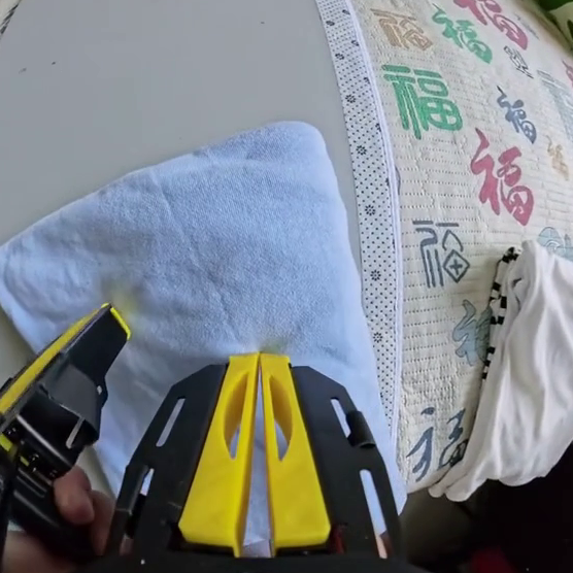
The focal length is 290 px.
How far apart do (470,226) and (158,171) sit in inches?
11.92

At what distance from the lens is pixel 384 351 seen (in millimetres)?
268

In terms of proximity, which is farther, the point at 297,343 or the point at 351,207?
the point at 351,207

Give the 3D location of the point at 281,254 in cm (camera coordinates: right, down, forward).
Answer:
(-0.3, -1.9, 16.7)

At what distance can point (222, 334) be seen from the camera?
163 millimetres

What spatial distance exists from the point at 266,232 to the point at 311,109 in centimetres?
17.3

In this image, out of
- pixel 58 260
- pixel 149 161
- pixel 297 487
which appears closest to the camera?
pixel 297 487

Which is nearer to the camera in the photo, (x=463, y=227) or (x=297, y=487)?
(x=297, y=487)

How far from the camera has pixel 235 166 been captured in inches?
6.52

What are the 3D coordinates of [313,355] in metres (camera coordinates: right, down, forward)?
(0.017, 0.042, 0.177)

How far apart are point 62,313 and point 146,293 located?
0.074 metres

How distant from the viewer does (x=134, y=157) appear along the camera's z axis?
0.232 m

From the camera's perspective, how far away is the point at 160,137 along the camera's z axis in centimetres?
23.6

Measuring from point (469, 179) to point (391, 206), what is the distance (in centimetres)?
11.7

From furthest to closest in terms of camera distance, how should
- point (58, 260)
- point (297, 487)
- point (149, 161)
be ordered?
point (149, 161) → point (58, 260) → point (297, 487)

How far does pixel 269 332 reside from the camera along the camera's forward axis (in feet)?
0.555

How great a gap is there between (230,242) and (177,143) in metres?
0.145

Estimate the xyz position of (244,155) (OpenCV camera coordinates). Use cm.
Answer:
(-2.3, -8.0, 17.0)

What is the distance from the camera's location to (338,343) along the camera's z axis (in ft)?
0.601

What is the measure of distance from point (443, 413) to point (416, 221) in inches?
8.40

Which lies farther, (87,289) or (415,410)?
(415,410)

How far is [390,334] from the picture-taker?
0.271 metres

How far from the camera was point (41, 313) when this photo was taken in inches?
6.56
